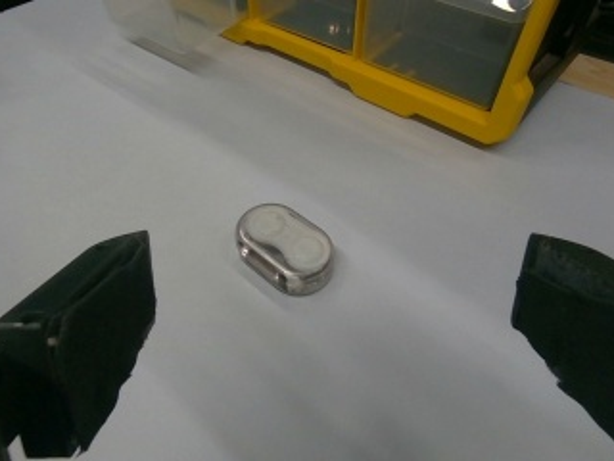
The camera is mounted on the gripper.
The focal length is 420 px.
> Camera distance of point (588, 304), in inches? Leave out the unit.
2.9
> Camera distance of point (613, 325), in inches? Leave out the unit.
2.7
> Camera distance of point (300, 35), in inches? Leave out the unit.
14.9
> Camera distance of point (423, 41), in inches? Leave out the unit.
11.8
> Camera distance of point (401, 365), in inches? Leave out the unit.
8.5
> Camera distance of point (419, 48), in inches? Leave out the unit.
12.0
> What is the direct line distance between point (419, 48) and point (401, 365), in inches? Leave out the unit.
8.8
